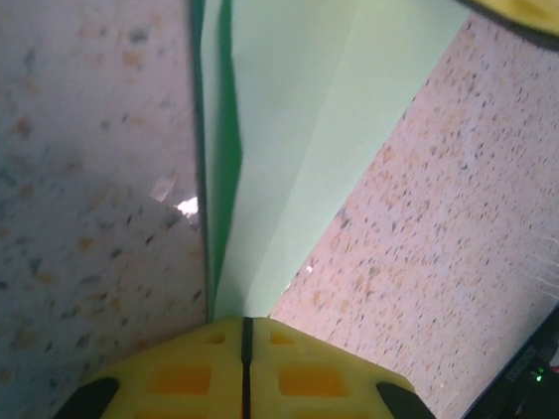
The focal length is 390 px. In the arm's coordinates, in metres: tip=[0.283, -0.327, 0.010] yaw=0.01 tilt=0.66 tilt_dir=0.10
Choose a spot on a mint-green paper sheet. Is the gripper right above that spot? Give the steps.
Mint-green paper sheet: at (322, 48)
Spot straight below the gripper: (240, 331)
Error right in the image ≈ 0.020 m
Error up in the image ≈ 0.065 m
Image right, in the arm's axes = (cos(yaw), sin(yaw)) = (cos(0.01), sin(0.01)) = (1.000, 0.010)
Image up, in the arm's axes = (-sin(yaw), cos(yaw)) = (-0.010, 1.000)
Move = error right × image right + error up × image up = 0.020 × (1.000, 0.010) + 0.065 × (-0.010, 1.000) = (0.019, 0.065) m
New position = tip + move = (0.283, -0.327) + (0.019, 0.065) = (0.302, -0.262) m
Distance to move = √(0.019² + 0.065²) = 0.068 m
Lined up (within 0.02 m)? 0.068 ≥ 0.02, so no
